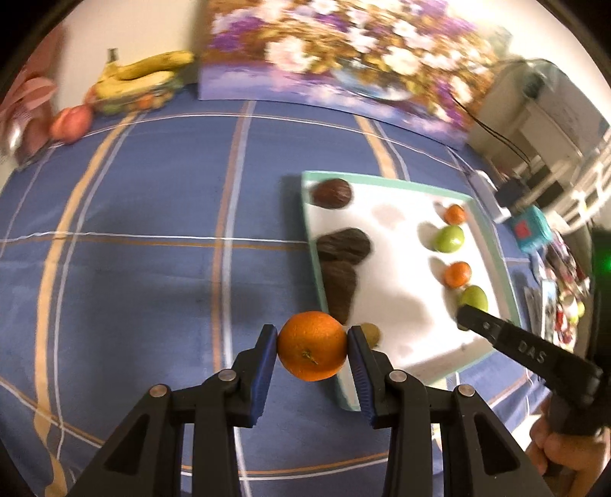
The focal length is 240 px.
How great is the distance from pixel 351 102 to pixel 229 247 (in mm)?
356

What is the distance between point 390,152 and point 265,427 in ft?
1.293

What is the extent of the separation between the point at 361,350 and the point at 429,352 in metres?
0.164

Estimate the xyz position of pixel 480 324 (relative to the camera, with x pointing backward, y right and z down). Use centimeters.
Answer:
(-14.4, 13.3, 4.3)

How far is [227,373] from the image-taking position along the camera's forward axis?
3.00 inches

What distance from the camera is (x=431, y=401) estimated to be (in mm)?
66

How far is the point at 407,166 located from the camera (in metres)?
0.325

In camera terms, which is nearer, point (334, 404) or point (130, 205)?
point (334, 404)

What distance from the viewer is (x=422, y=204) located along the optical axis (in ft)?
0.983

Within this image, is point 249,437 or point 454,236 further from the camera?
point 454,236

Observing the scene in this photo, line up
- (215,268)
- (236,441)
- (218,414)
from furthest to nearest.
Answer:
(215,268), (236,441), (218,414)

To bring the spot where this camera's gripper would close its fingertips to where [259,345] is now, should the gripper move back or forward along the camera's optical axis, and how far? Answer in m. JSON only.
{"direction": "back", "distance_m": 0.032}

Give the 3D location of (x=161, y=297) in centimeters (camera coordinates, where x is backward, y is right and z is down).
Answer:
(-17.5, -12.9, 2.5)

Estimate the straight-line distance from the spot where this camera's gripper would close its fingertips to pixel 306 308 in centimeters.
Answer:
7.4

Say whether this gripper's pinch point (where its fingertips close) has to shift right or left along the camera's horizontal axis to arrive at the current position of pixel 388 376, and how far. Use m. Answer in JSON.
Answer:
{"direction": "right", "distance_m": 0.029}

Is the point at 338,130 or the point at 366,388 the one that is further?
the point at 338,130

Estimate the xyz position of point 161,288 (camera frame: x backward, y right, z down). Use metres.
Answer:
(-0.178, -0.131, 0.018)

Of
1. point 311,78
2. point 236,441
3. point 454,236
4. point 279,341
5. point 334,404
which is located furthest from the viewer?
point 311,78

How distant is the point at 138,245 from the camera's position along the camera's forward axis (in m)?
0.186

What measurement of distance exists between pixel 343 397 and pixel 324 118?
1.292 feet

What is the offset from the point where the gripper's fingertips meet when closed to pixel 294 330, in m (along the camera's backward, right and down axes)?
(0.016, -0.007, -0.004)

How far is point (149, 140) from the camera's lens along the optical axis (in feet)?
0.790

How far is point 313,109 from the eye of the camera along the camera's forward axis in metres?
0.348

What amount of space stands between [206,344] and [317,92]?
41.9 cm

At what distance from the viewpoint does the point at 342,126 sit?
13.19 inches

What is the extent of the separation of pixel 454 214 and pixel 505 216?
0.202 metres

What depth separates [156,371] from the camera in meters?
0.149
